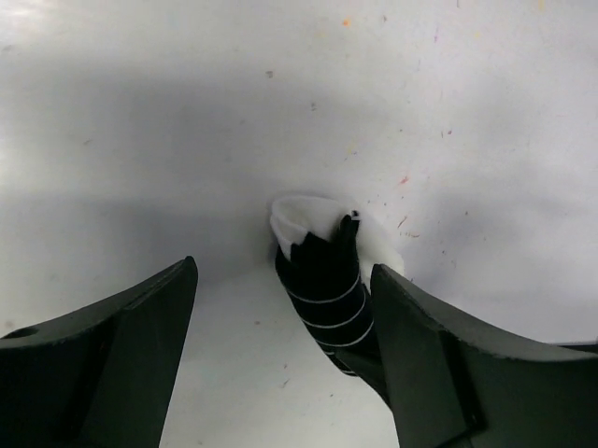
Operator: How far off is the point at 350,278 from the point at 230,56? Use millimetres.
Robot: Roughly 110 millimetres.
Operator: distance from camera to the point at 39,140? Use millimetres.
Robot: About 123 millimetres.
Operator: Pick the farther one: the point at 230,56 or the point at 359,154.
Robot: The point at 359,154 is further.
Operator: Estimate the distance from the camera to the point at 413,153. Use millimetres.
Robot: 211 millimetres.
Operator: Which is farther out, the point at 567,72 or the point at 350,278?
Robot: The point at 567,72 sits farther back.
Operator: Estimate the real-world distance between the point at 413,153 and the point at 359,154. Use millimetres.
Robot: I get 40 millimetres.
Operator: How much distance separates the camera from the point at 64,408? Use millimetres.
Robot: Approximately 68 millimetres.
